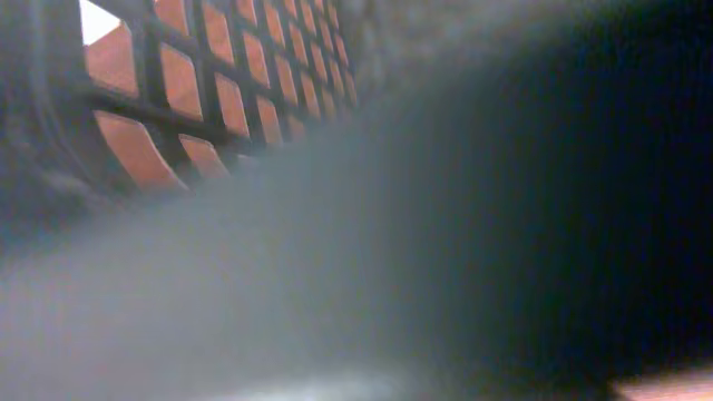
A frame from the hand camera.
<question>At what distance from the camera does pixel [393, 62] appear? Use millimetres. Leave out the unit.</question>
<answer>290</answer>
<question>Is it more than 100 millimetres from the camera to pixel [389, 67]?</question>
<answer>yes</answer>
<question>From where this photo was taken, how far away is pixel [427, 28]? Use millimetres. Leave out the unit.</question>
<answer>284</answer>
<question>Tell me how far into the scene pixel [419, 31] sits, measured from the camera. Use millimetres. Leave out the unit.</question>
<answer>286</answer>
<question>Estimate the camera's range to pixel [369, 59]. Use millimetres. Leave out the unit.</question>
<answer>295</answer>
